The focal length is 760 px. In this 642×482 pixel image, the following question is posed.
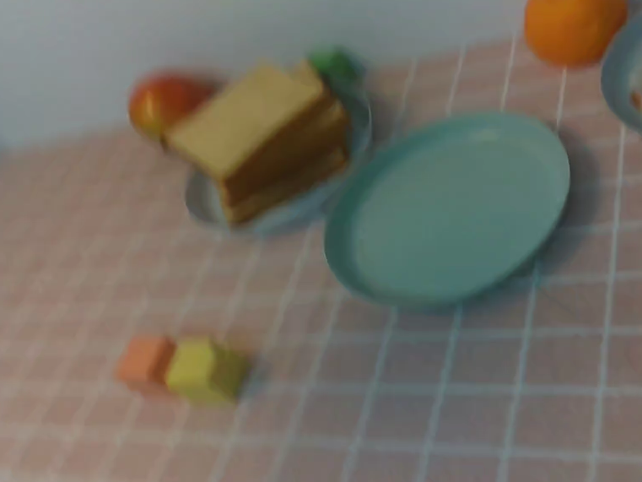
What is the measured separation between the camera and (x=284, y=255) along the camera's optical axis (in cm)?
61.8

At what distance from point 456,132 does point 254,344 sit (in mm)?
226

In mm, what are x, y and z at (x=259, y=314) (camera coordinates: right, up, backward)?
(-46, -56, -588)

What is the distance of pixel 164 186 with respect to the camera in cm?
77.3

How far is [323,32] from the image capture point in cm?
71.7

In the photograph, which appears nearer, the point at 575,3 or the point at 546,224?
the point at 546,224

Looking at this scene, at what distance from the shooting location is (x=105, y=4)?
2.515 ft

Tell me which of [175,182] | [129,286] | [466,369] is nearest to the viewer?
[466,369]

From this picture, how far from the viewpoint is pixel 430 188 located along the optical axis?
22.89 inches

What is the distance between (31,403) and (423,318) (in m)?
0.344

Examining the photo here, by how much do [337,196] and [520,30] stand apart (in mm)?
216

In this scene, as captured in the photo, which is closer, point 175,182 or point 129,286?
point 129,286

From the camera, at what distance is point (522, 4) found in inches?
24.83

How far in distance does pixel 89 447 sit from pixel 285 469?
0.581 feet

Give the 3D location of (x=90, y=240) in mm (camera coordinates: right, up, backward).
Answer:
(-221, 0, -775)

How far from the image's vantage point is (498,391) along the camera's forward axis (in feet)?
1.459

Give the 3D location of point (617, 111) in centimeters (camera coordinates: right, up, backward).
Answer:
(20.8, 9.2, -52.3)

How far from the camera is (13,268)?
81.1 cm

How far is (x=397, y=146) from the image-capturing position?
61.2cm

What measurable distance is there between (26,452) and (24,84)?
45.0 cm

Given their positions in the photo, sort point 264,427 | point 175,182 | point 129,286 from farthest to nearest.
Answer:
point 175,182 → point 129,286 → point 264,427

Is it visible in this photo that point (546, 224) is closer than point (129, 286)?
Yes

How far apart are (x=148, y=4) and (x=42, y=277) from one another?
0.279 m
